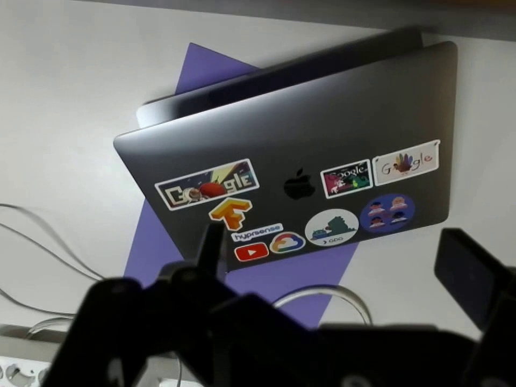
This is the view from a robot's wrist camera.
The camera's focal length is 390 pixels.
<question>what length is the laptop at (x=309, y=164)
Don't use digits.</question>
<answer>Three hundred millimetres</answer>
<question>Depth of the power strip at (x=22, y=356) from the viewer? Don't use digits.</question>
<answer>Five hundred four millimetres</answer>
